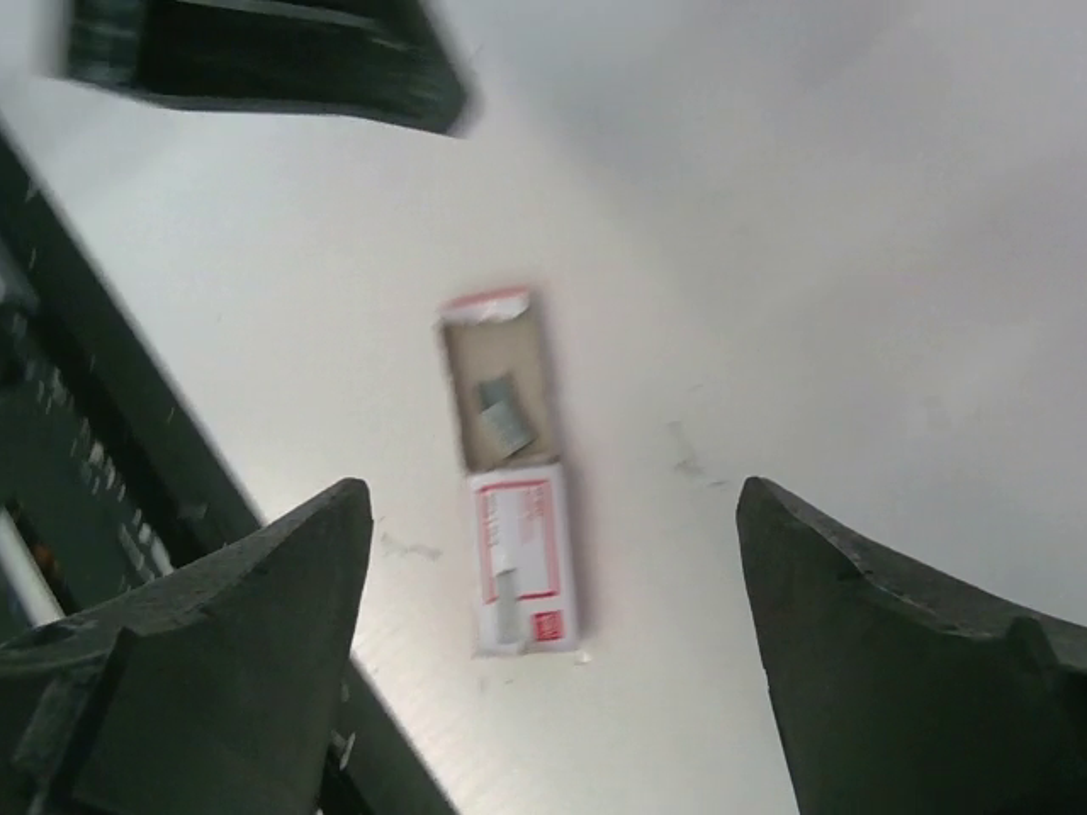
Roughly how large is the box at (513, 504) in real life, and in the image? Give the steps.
Actual size ≈ 14.5 cm
Endpoints: (489, 293), (531, 650)
Size in the image = √((531 - 489)² + (650 - 293)²) = 359 px
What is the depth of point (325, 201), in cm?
32.9
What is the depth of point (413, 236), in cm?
32.1
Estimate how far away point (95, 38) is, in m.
0.128
